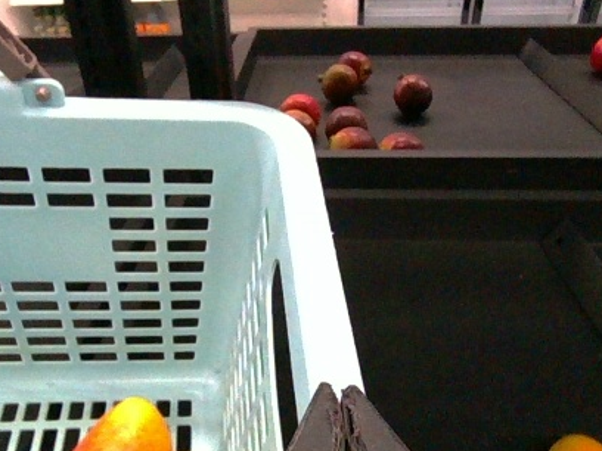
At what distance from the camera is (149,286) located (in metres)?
0.33

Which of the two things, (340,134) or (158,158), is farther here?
(340,134)

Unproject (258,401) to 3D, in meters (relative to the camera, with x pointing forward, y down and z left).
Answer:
(0.253, 0.078, 0.019)

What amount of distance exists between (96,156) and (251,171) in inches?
2.89

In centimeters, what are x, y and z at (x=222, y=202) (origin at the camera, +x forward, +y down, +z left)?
(29.8, -1.1, 4.0)

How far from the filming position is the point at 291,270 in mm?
213

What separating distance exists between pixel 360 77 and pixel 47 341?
1.04m

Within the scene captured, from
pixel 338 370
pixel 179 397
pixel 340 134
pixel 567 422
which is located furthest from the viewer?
pixel 340 134

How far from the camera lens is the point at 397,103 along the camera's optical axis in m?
1.15

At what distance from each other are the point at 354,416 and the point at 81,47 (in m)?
0.77

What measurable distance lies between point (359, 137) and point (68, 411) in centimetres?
72.7

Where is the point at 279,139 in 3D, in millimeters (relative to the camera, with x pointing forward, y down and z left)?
(271, -39, 10)

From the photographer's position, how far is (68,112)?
26.9 centimetres

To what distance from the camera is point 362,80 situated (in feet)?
4.21

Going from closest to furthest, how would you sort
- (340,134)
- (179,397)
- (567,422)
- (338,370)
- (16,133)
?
1. (338,370)
2. (16,133)
3. (179,397)
4. (567,422)
5. (340,134)

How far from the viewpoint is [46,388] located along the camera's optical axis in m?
0.36

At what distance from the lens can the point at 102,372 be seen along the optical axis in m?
0.36

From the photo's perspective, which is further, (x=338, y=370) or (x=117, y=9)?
(x=117, y=9)

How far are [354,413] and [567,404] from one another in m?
0.58

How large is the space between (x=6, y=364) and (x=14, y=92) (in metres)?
0.18

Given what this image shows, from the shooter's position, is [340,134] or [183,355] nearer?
[183,355]

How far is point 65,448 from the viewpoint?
338 millimetres

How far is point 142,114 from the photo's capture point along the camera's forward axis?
0.28 m
